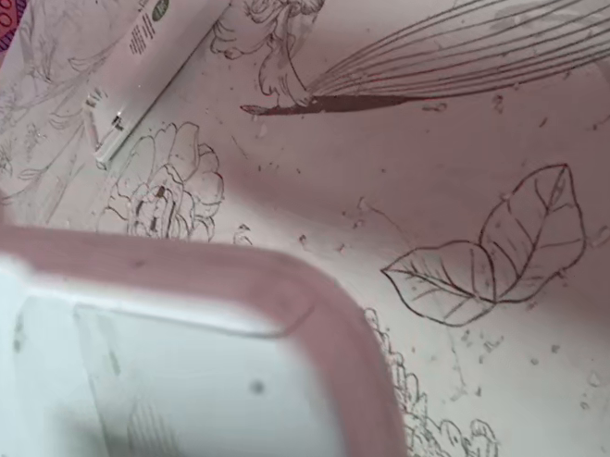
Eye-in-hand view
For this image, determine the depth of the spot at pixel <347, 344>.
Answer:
0.08 metres
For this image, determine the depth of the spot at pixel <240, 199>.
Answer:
0.29 metres
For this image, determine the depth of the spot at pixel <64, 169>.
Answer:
0.42 metres
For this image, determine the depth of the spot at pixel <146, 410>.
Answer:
0.09 metres
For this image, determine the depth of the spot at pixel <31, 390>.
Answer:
0.10 metres
